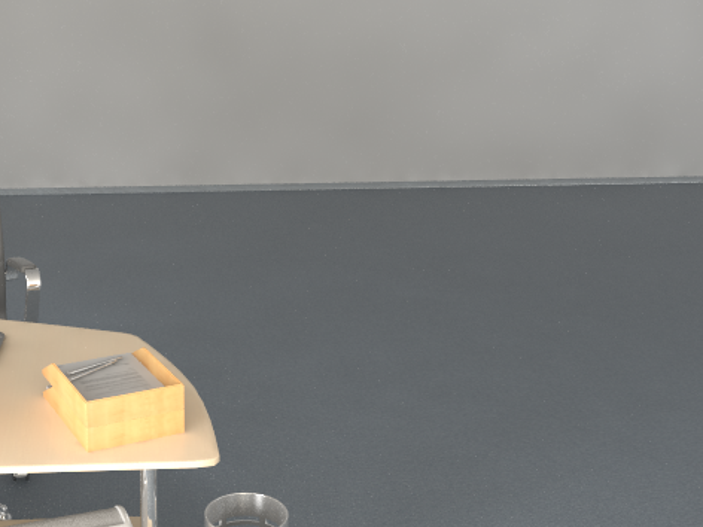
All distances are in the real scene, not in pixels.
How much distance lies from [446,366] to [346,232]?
1672mm

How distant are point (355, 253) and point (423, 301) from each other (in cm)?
68

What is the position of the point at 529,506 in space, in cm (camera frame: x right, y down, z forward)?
(53, 74, 417)

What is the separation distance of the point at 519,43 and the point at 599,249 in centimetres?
141

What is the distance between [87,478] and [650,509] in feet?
5.69

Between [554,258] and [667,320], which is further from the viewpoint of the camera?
[554,258]

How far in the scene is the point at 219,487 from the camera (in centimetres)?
418

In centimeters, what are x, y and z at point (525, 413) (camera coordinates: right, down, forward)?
(60, 52, 480)

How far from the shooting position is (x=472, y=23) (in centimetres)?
727

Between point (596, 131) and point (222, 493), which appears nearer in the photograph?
point (222, 493)

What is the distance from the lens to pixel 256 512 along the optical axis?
11.2 feet

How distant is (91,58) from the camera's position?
22.9ft

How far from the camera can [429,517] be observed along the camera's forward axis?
13.4 ft

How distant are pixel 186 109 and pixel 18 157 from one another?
0.96m

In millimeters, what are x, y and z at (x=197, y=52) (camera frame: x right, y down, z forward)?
(-832, -1142, 7071)

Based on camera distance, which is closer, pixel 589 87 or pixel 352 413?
pixel 352 413

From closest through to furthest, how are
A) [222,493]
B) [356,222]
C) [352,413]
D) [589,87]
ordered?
1. [222,493]
2. [352,413]
3. [356,222]
4. [589,87]

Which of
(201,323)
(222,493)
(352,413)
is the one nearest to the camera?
(222,493)

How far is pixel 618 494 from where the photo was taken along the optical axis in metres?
4.27

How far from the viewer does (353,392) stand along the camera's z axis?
4.90m

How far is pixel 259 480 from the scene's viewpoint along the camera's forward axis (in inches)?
167

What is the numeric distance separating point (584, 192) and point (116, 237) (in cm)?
266

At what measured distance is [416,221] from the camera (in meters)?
6.91
